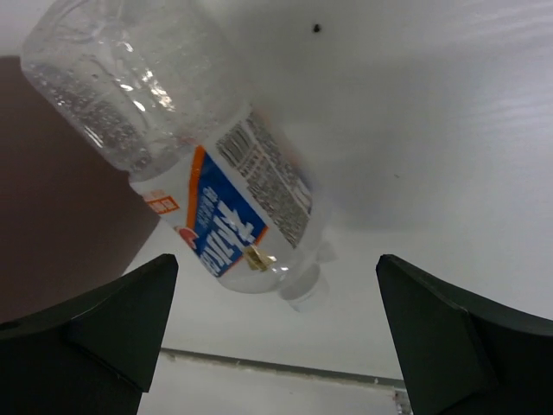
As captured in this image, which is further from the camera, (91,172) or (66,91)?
(91,172)

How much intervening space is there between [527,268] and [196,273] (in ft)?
0.83

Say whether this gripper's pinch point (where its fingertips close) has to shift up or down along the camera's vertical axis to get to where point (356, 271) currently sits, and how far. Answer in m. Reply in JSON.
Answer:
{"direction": "down", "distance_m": 0.022}

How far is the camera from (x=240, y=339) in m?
0.38

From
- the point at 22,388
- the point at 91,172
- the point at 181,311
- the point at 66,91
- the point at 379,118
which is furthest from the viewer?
the point at 181,311

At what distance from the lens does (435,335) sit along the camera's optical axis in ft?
0.31

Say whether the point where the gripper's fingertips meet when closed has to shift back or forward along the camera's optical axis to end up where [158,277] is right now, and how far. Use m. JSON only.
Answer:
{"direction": "back", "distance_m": 0.023}

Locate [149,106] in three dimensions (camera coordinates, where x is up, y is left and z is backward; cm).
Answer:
(4.4, 5.5, -14.0)

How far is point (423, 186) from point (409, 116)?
0.139 feet

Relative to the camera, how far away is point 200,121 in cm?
14.6

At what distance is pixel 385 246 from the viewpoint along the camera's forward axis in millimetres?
223

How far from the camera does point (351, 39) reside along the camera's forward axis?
15.0 centimetres

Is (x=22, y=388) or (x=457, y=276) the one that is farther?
(x=457, y=276)

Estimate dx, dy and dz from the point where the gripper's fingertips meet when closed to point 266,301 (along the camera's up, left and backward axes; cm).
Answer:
(-6.0, 1.2, -16.0)

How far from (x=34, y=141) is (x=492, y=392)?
213 millimetres

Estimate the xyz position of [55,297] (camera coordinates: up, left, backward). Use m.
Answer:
(-0.044, 0.117, -0.173)

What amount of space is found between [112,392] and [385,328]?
0.24 meters

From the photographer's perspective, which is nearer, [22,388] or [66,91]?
[22,388]

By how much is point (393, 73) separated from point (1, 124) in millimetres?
190

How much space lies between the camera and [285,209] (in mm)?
169

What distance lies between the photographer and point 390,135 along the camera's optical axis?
173mm

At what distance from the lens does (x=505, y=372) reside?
0.217 ft

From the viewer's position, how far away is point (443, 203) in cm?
18.9

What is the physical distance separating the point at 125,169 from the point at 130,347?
0.08 metres

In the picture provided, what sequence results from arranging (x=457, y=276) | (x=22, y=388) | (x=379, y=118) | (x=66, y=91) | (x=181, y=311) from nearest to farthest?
(x=22, y=388) < (x=66, y=91) < (x=379, y=118) < (x=457, y=276) < (x=181, y=311)

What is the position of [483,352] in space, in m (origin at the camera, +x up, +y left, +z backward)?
(-0.031, -0.044, -0.073)

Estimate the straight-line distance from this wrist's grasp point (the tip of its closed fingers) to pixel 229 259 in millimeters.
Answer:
32
